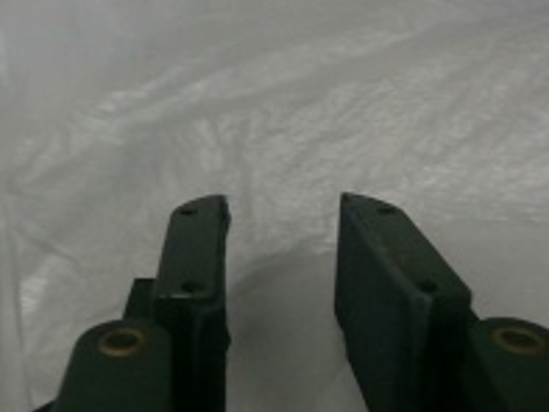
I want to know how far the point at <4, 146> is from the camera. 137 mm.
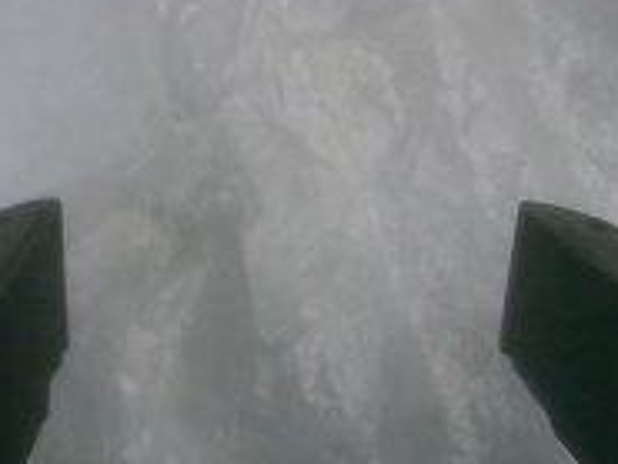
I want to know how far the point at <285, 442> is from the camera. 119 mm.
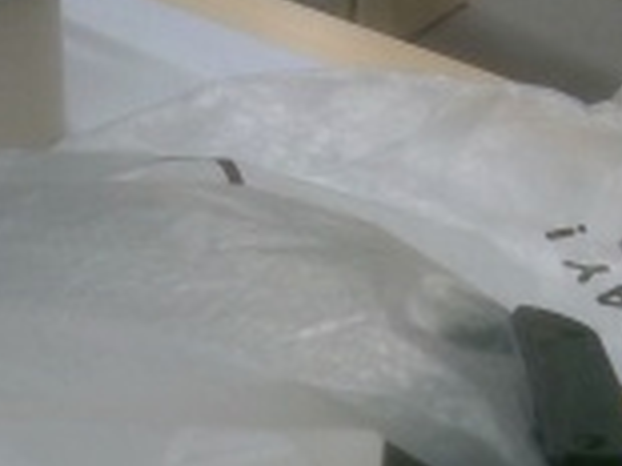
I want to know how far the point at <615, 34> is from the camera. 2239 mm.
